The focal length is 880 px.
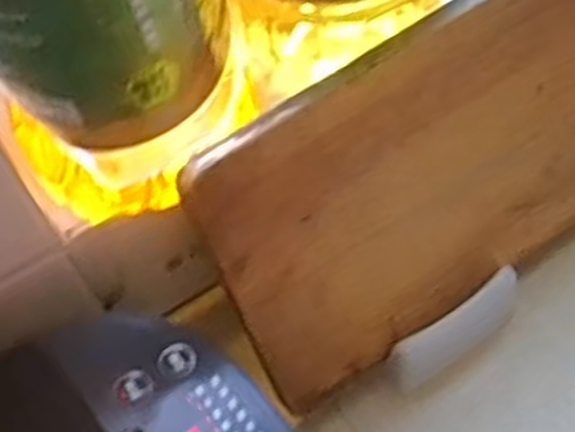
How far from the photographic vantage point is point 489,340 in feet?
2.346

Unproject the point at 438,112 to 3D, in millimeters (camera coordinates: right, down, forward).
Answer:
(104, -70, 601)

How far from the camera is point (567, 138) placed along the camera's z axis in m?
0.694

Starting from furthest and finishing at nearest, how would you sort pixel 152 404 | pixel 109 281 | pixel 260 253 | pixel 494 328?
pixel 494 328, pixel 109 281, pixel 260 253, pixel 152 404

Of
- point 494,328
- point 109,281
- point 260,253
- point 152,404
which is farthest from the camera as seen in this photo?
point 494,328

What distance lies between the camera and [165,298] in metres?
0.659

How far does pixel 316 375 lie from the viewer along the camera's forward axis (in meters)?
0.663

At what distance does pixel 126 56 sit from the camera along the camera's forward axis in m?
0.435

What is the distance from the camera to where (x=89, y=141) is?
0.493m

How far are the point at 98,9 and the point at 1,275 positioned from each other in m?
0.214

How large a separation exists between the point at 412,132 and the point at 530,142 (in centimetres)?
12.9

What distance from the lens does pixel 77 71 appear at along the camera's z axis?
43.8cm

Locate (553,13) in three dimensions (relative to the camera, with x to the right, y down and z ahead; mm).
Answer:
(185, -139, 612)

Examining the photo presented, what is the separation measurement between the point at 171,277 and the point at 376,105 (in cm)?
20.3

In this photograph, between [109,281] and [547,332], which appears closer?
[109,281]

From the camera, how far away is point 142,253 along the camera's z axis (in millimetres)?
644

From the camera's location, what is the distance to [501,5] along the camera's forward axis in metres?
0.577

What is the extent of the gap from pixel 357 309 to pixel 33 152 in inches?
9.79

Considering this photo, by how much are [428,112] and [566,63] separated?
0.421ft

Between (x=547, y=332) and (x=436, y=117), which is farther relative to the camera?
(x=547, y=332)

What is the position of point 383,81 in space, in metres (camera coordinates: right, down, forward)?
(0.061, -0.084, 0.563)

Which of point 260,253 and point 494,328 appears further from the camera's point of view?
point 494,328

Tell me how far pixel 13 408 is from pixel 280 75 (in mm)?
290
